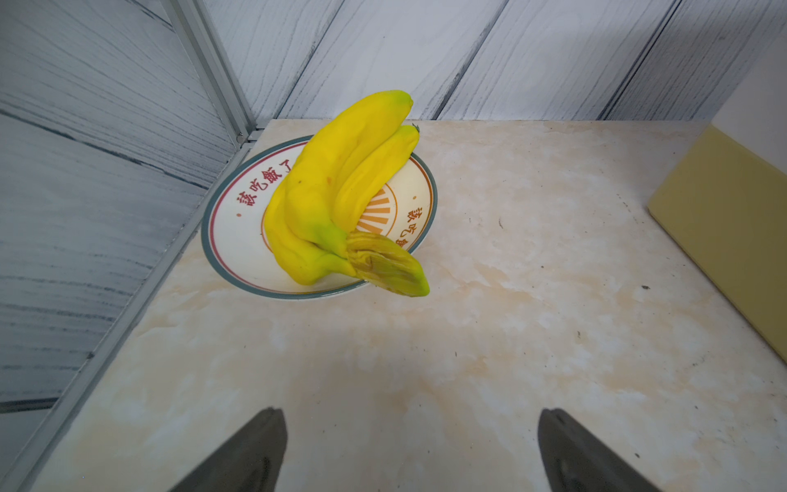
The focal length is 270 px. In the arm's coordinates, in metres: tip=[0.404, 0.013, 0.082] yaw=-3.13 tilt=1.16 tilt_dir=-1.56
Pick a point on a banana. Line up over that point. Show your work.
Banana: at (365, 125)
Spot straight below the gripper: (404, 450)
Offset right in the image ~ -0.029 m
Offset up in the image ~ 0.192 m
Image right, in the arm's axes = (cos(yaw), sin(yaw)) = (cos(-3.13), sin(-3.13)) = (-1.000, -0.012)
Image up, in the arm's axes = (-sin(yaw), cos(yaw)) = (0.012, -1.000)
Move = offset right * image right + offset up * image up = -0.029 * (-1.000, -0.012) + 0.192 * (0.012, -1.000) = (0.031, -0.192) m
Goal = tip + move = (0.404, 0.013) + (0.031, -0.192) = (0.435, -0.179) m
Distance to move = sqrt(0.031**2 + (-0.192)**2) = 0.194 m
Already lined up (within 0.02 m)? 0.194 >= 0.02, so no
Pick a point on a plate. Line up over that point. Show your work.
Plate: at (397, 216)
Spot straight below the gripper: (404, 450)
Offset right in the image ~ -0.004 m
Offset up in the image ~ 0.164 m
Image right, in the arm's axes = (cos(yaw), sin(yaw)) = (cos(-3.13), sin(-3.13)) = (-1.000, -0.012)
Image up, in the arm's axes = (-sin(yaw), cos(yaw)) = (0.012, -1.000)
Move = offset right * image right + offset up * image up = -0.004 * (-1.000, -0.012) + 0.164 * (0.012, -1.000) = (0.006, -0.164) m
Goal = tip + move = (0.404, 0.013) + (0.006, -0.164) = (0.410, -0.151) m
Distance to move = sqrt(0.006**2 + (-0.164)**2) = 0.164 m
Already lined up (within 0.02 m)? 0.164 >= 0.02, so no
